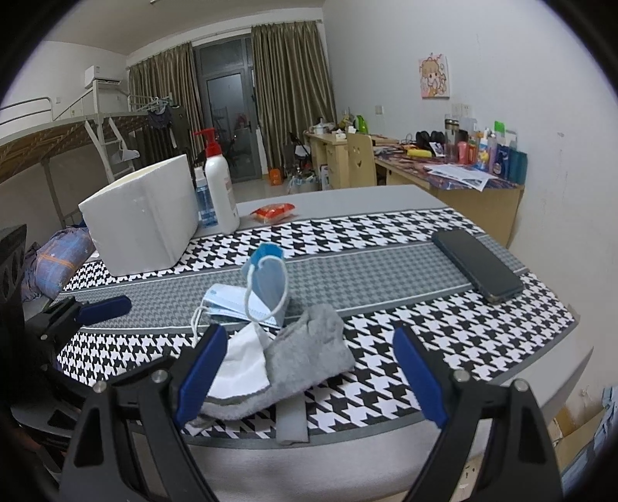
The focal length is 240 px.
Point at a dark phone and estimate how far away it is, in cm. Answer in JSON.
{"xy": [483, 269], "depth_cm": 25.0}
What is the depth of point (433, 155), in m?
1.011
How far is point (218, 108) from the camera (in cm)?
303.7
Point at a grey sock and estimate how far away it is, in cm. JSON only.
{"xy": [308, 353], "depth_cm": 17.6}
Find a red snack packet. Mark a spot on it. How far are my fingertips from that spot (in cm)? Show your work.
Where the fingertips would meet: at (311, 328), depth ≈ 12.9 cm
Red snack packet: at (271, 213), depth ≈ 42.3 cm
Ahead = object depth - fingertip depth = 42.3 - 12.9 = 29.4 cm
Right of the fingertips ≈ -7.1 cm
Down from the fingertips ≈ -12.8 cm
Total distance = √(ahead² + right² + down²) = √(29.4² + (-7.1)² + (-12.8)²) = 32.8 cm
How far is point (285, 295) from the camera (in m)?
0.189
